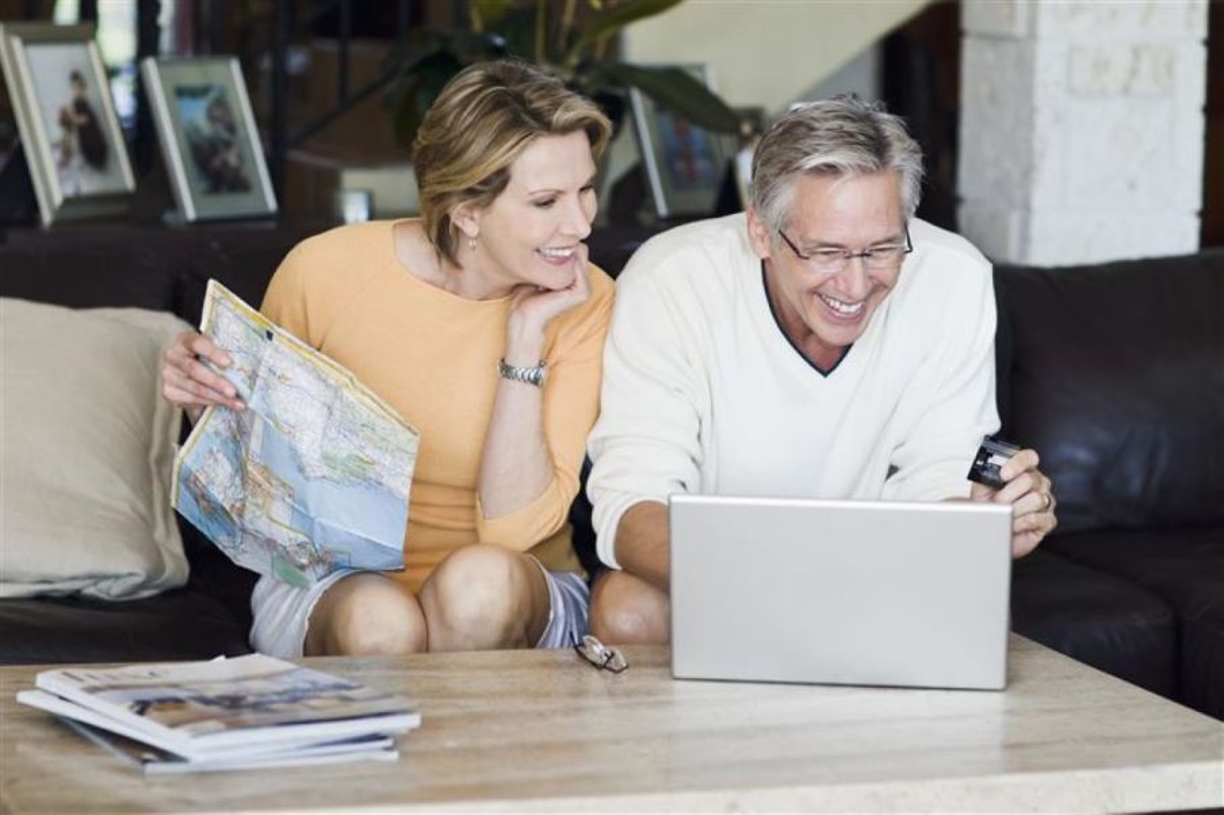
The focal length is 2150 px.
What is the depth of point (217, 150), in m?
4.242
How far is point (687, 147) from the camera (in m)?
4.512
